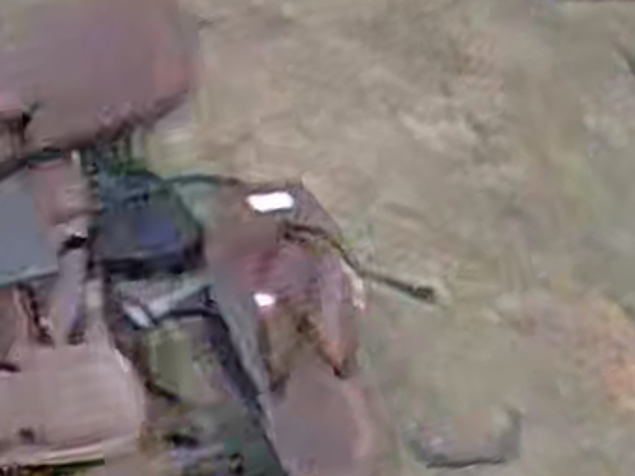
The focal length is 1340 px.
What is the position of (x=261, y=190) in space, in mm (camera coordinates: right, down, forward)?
(-38, -32, 902)

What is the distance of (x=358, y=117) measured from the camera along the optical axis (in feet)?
3.307

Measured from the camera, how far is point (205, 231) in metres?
0.868

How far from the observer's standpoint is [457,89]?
100.9 cm

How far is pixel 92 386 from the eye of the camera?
0.720 metres

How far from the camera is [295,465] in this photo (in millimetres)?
777

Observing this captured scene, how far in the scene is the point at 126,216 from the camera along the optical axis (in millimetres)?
865

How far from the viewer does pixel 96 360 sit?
0.729 metres

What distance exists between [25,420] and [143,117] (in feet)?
1.130

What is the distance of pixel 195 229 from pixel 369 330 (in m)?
0.133

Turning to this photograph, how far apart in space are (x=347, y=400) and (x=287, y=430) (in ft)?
0.142

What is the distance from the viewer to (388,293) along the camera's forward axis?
0.852 metres

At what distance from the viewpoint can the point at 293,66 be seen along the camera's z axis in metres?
1.036

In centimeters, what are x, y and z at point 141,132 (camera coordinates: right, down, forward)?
(-12.9, -7.7, 97.6)

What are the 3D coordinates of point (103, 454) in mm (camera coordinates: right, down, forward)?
(-114, 116, 706)
